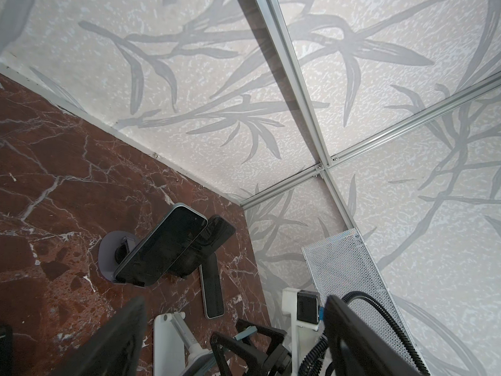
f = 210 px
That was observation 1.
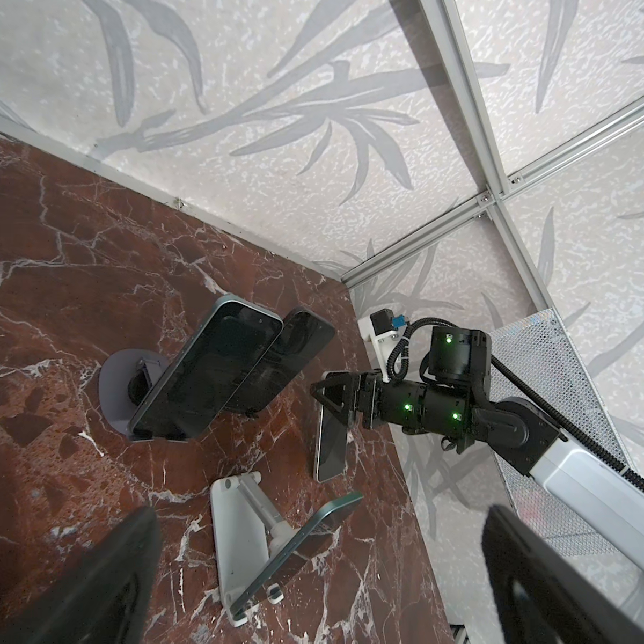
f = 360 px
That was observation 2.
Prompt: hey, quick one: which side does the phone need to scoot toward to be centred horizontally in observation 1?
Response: Right.

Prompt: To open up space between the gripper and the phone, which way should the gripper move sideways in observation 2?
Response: Right.

